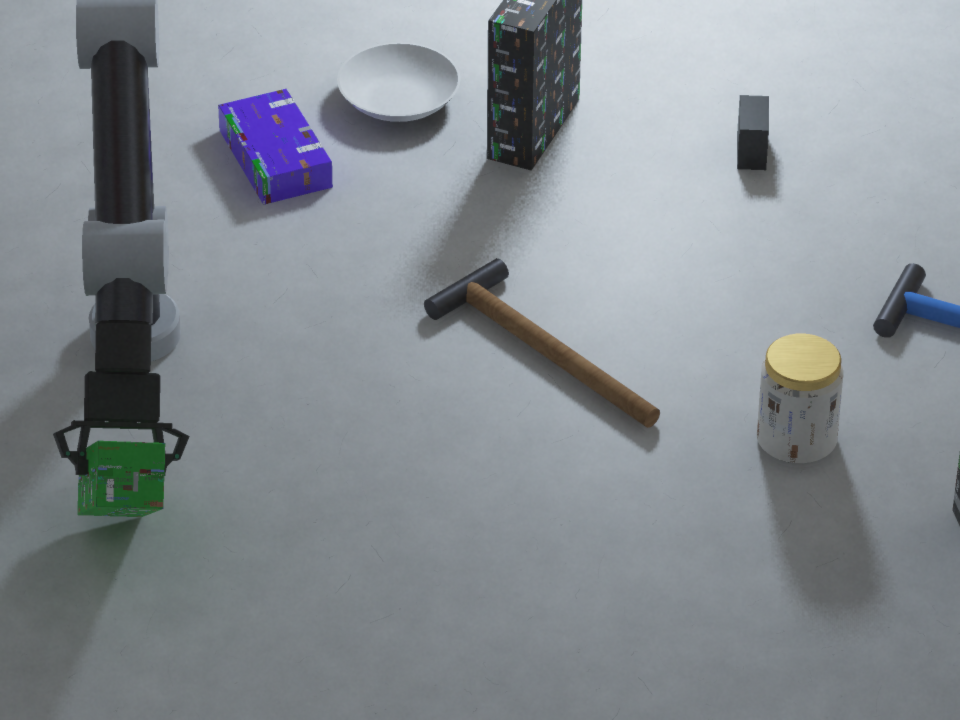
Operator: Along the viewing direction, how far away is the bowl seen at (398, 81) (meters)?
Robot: about 4.56 metres
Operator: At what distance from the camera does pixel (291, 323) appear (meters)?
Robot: about 4.21 metres
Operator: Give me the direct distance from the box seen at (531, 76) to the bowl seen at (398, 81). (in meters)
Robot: about 0.27 metres
